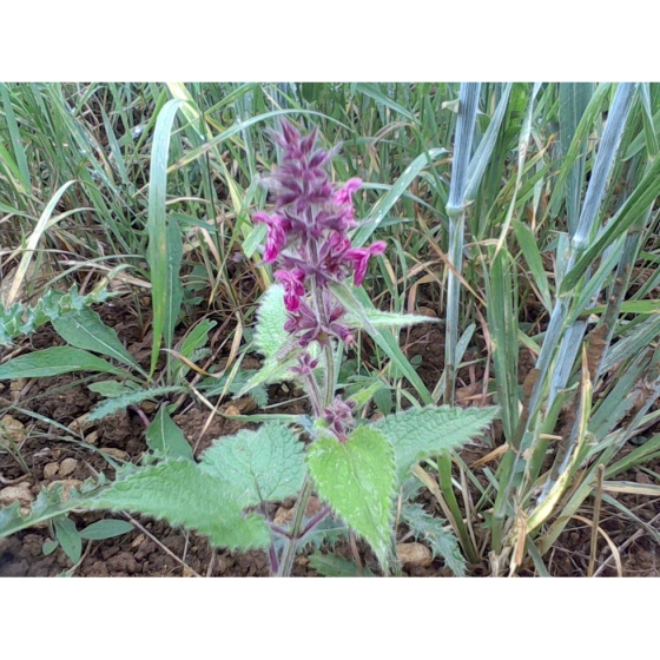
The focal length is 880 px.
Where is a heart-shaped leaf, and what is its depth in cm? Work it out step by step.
Pixel: (358, 483)
Endpoints: (332, 437), (387, 571)
Size in pixels = sqrt((387 - 332)^2 + (571 - 437)^2) = 145 px
Real size: about 6.3 cm
Depth = focal length * real size / size in pixels = 880 * 6.3 / 145 = 38.2 cm
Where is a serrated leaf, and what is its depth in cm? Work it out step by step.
Pixel: (186, 503)
Endpoints: (116, 482), (266, 529)
Size in pixels = sqrt((266 - 116)^2 + (529 - 482)^2) = 157 px
Real size: about 7.6 cm
Depth = focal length * real size / size in pixels = 880 * 7.6 / 157 = 42.6 cm
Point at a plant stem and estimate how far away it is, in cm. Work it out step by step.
Pixel: (295, 532)
Endpoints: (283, 576), (308, 475)
Size in pixels = sqrt((308 - 283)^2 + (576 - 475)^2) = 104 px
Real size: about 5.4 cm
Depth = focal length * real size / size in pixels = 880 * 5.4 / 104 = 45.7 cm
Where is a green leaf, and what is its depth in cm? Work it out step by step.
Pixel: (164, 238)
Endpoints: (152, 373), (164, 106)
Size in pixels = sqrt((164 - 152)^2 + (373 - 106)^2) = 267 px
Real size: about 13.7 cm
Depth = focal length * real size / size in pixels = 880 * 13.7 / 267 = 45.2 cm
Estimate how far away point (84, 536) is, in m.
0.512
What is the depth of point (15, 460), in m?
0.557
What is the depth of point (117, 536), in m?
0.524
